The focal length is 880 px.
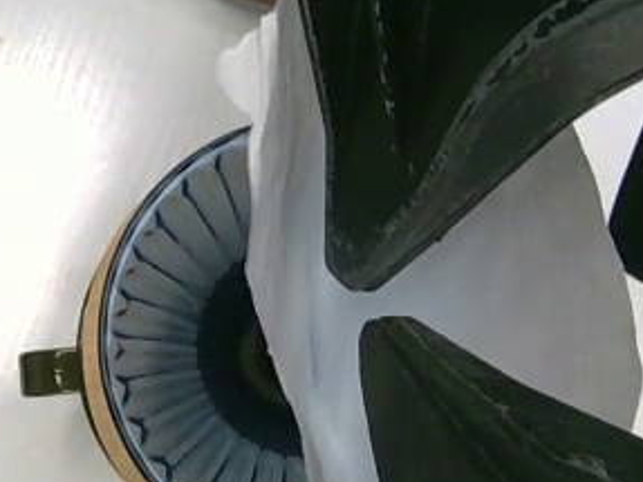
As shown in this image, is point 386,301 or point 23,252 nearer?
point 386,301

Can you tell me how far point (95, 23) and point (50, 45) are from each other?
0.020m

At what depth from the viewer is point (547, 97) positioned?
0.114 metres

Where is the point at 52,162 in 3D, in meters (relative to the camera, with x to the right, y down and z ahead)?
(-0.104, -0.030, 0.329)

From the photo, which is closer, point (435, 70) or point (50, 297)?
point (435, 70)

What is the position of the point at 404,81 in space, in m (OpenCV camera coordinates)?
(0.012, -0.025, 0.141)

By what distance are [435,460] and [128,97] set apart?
9.97 inches

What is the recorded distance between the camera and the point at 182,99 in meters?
0.341

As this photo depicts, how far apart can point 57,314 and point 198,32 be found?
0.124m

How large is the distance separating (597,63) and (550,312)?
0.235 ft

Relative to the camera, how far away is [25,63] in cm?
33.2

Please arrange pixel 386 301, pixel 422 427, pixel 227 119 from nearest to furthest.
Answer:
pixel 422 427, pixel 386 301, pixel 227 119

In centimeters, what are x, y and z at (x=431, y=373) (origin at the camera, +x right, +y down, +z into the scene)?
(1.4, 1.7, 11.8)

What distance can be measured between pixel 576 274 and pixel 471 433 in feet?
0.236

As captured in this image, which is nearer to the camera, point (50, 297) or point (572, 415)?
point (572, 415)

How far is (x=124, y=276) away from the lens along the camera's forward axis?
187mm

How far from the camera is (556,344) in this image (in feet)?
0.554

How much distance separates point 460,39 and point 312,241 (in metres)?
0.059

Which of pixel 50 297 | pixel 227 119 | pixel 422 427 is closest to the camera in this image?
pixel 422 427

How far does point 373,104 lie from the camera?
0.504 ft

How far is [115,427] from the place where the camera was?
182mm

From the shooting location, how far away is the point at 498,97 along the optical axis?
0.113 meters

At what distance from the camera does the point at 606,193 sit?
1.207ft
